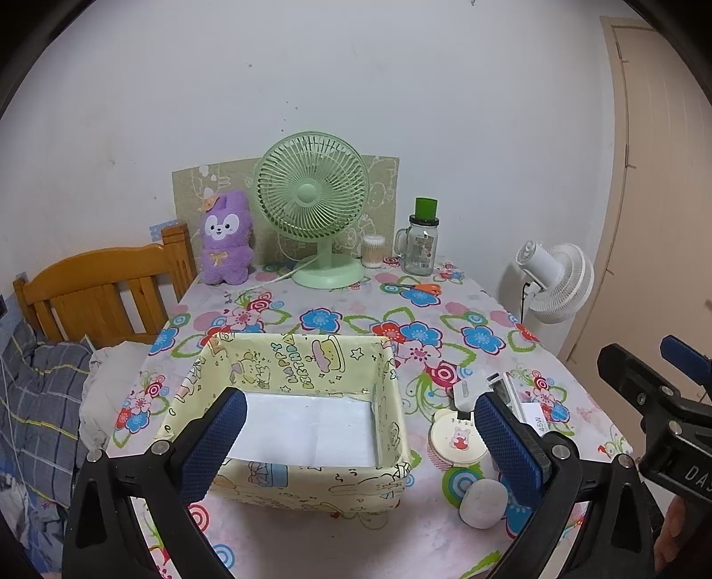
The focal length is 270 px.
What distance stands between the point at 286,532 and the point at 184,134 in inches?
31.51

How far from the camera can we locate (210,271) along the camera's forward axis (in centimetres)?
57.7

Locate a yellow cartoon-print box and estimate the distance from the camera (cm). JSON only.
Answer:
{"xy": [307, 479], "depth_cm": 15.7}

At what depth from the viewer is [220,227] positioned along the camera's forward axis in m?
0.555

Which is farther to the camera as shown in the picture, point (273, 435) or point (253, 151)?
point (253, 151)

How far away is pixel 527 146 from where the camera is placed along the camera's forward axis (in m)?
0.655

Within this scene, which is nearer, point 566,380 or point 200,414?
point 200,414

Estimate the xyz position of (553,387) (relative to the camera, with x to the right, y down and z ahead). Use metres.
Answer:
(0.305, 0.119, 0.337)

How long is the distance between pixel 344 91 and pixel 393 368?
2.144 ft

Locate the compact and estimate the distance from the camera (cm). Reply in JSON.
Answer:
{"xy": [455, 440], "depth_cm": 27.0}

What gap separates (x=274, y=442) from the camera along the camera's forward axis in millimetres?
265

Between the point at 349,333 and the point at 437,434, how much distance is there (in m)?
0.229

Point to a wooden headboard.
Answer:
(103, 290)

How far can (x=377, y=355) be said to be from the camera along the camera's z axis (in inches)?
11.42

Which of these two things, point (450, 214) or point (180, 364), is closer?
point (180, 364)

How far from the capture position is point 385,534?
0.618 ft

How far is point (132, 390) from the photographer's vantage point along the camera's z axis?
298mm

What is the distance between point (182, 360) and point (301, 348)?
243 millimetres

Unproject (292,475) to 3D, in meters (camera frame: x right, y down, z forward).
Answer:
(-0.044, 0.109, 0.155)

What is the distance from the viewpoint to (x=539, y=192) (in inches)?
29.57
